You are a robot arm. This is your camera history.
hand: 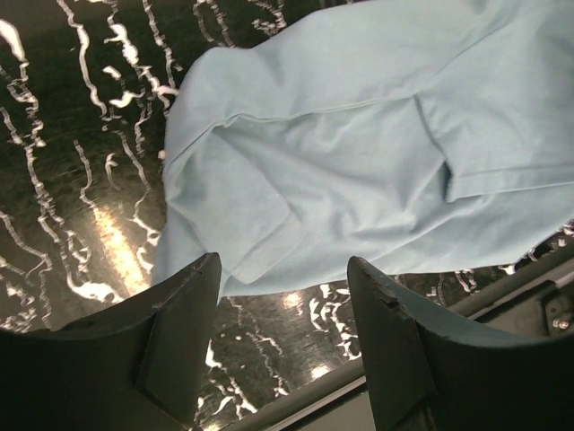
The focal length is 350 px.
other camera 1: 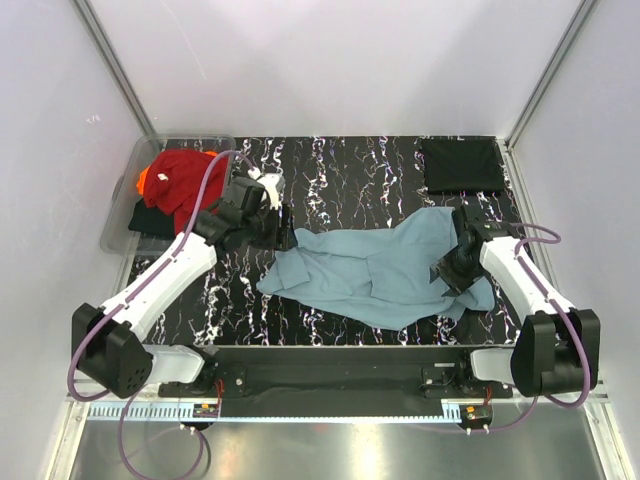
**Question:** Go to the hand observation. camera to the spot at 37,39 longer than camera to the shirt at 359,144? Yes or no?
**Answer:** no

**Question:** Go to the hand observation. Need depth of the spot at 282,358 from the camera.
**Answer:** Maybe 338 mm.

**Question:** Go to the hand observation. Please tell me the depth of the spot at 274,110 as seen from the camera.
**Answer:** It's roughly 278 mm from the lens.

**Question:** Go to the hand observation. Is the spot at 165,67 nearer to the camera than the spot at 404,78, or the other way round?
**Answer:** That would be the spot at 165,67.

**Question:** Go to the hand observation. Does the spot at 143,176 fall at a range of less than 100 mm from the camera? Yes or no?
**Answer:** no

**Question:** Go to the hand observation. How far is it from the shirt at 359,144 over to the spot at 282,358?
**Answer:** About 216 mm, straight-line.

